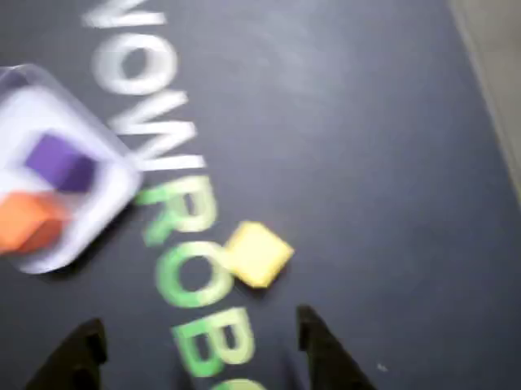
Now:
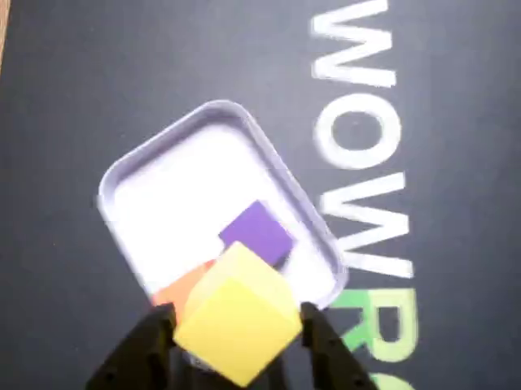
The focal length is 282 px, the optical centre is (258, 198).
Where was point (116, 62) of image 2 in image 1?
out of view
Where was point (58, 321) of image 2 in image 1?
out of view
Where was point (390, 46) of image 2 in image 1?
out of view
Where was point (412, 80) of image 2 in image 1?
out of view
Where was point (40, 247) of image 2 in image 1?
out of view
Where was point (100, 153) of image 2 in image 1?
out of view
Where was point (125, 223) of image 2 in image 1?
out of view
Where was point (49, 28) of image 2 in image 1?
out of view
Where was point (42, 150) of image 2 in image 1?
out of view
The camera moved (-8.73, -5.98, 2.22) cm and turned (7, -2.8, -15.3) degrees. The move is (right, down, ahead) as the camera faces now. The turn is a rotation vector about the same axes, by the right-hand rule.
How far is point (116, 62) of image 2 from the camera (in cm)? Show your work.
Same point in image 1: out of view, so can't triangulate
Depth by eye: about 18.0 cm
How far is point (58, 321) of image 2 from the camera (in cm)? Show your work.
Same point in image 1: out of view, so can't triangulate
Depth by eye: about 16.0 cm
